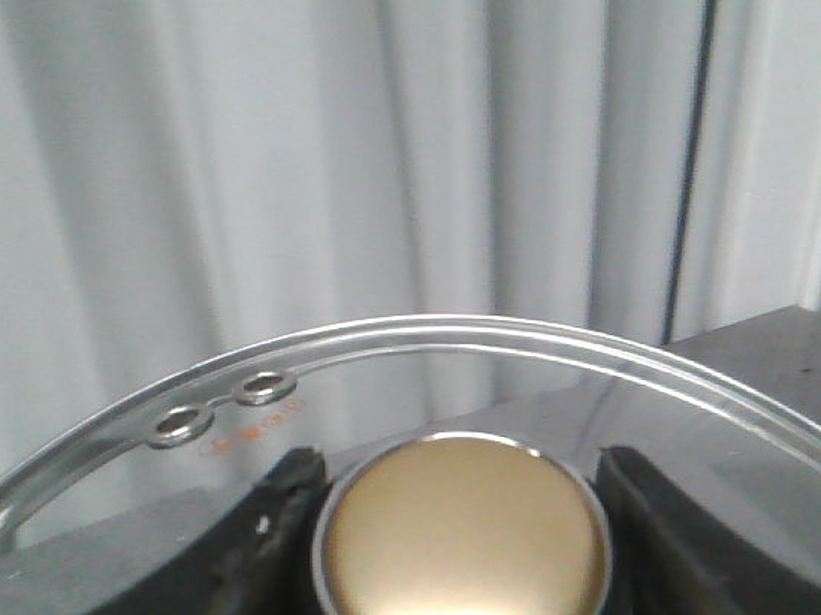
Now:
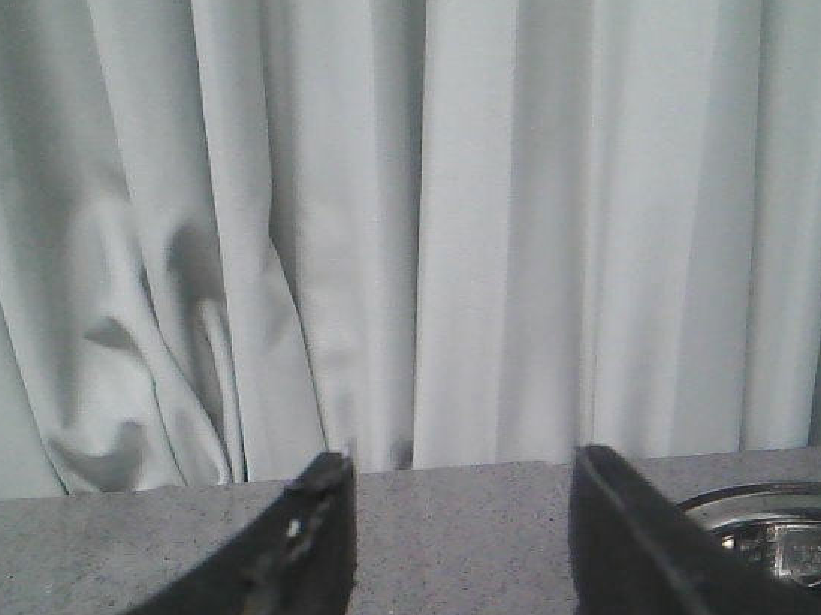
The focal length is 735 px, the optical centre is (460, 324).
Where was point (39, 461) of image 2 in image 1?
out of view
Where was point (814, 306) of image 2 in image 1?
[483, 254]
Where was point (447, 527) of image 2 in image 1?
out of view
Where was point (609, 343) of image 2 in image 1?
[251, 333]
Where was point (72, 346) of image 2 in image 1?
out of view
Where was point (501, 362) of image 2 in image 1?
[99, 388]
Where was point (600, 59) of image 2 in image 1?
out of view
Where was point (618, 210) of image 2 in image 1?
[230, 165]
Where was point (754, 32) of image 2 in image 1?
out of view
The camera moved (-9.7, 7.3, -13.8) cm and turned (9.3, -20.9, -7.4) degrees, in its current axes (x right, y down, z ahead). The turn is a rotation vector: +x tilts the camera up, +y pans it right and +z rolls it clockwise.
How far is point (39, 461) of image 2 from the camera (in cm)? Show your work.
Same point in image 1: out of view, so can't triangulate
Depth ≈ 65.5 cm
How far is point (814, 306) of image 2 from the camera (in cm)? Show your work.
Same point in image 1: (483, 254)
Lens distortion: small
Corrected for the turn = (483, 254) rotated by (-9.3, 20.9, 7.4) degrees = (769, 396)
Disparity in y = 396 - 306 = 90 px
Pixels from centre = 396 - 324 = 72 px
Depth = (focal length × move down - pixels from centre × move ahead) / disparity = (735 × 7.3 - 72 × (-13.8)) / 90 = (5365.5 - (-993.6)) / 90 = 6359.1 / 90 = 70.7 cm
